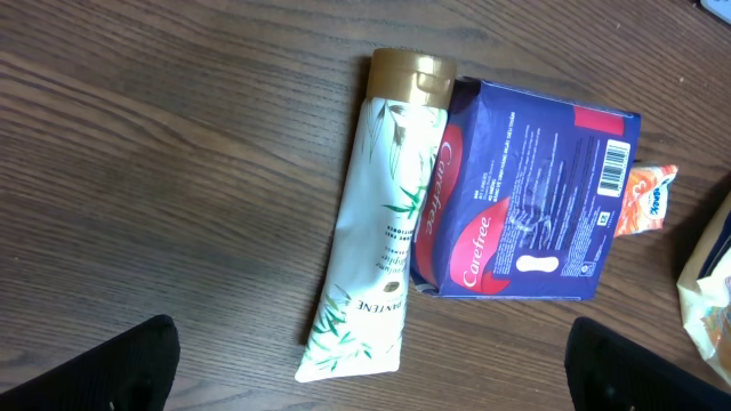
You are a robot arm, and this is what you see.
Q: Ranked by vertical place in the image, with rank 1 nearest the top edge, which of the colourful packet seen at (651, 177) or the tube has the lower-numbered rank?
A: the colourful packet
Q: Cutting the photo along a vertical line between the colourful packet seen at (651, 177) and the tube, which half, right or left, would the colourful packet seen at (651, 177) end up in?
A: right
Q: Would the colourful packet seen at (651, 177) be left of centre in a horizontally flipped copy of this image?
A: yes
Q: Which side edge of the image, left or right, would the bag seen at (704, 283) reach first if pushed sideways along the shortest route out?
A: right
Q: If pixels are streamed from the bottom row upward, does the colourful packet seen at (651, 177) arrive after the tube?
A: yes
